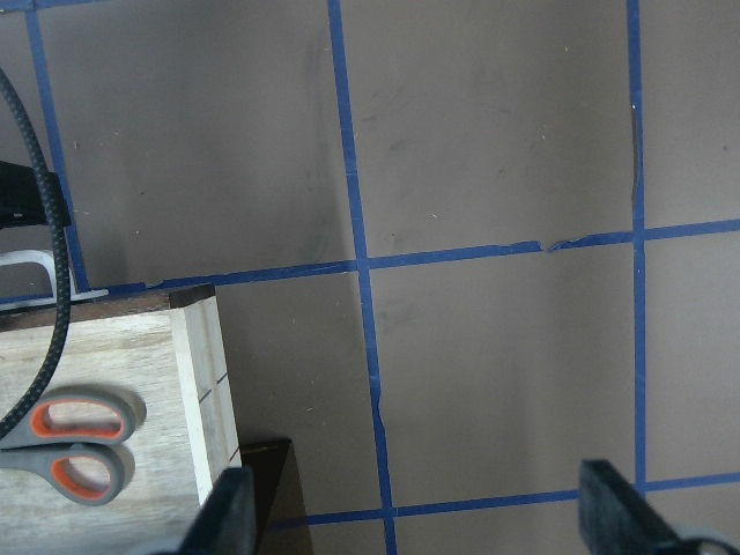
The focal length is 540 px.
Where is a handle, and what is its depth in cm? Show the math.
Location: (60, 465)
Opposite edges: (62, 445), (62, 494)
Size in pixels = 494 − 445 = 49 px
Actual size ≈ 3.4 cm
Depth = focal length × actual size / size in pixels = 540 × 3.4 / 49 = 37.5 cm
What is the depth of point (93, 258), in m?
0.47
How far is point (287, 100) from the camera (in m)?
0.44
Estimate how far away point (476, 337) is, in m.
0.48
